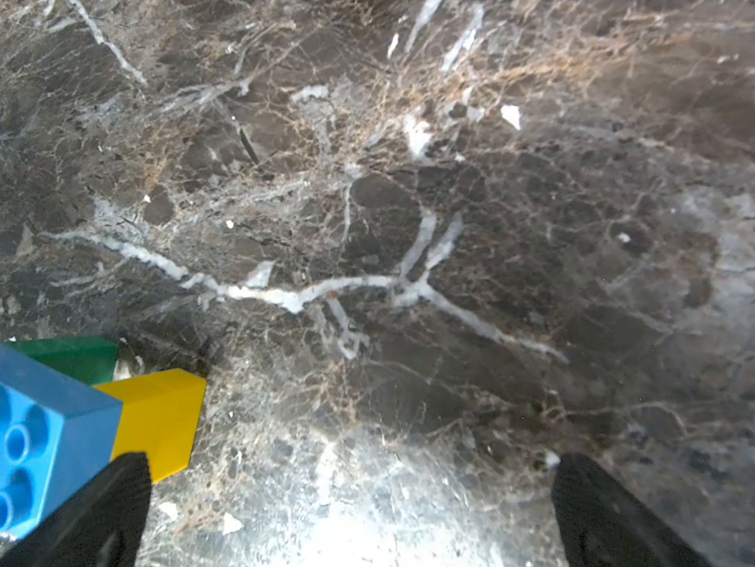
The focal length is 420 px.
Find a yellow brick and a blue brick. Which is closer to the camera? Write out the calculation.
Yellow brick: pixel (161, 399), depth ≈ 14.3 cm
Blue brick: pixel (27, 428), depth ≈ 11.1 cm
Comparison: 11.1 < 14.3
Closer to the camera: blue brick
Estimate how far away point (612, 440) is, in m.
0.116
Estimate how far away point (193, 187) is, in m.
0.179
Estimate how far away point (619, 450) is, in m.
0.115
